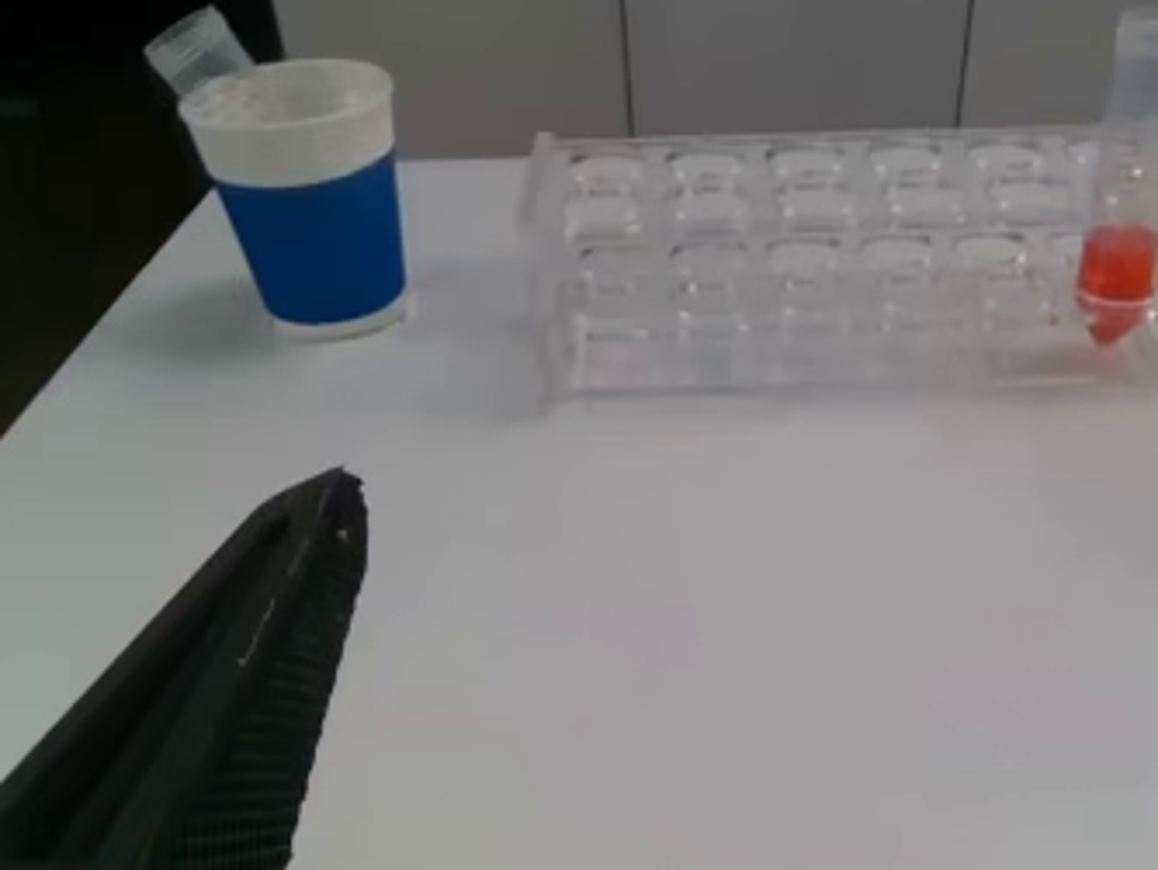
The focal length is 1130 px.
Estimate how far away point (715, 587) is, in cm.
33.7
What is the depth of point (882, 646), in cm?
31.6
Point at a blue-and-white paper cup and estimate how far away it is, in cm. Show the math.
Location: (317, 199)
Opposite edges: (283, 65), (303, 334)
Size in pixels = √((303 − 283)² + (334 − 65)²) = 270 px
Actual size ≈ 10.7 cm
Depth = focal length × actual size ÷ size in pixels = 1130 × 10.7 ÷ 270 = 44.8 cm
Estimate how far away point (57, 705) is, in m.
0.311
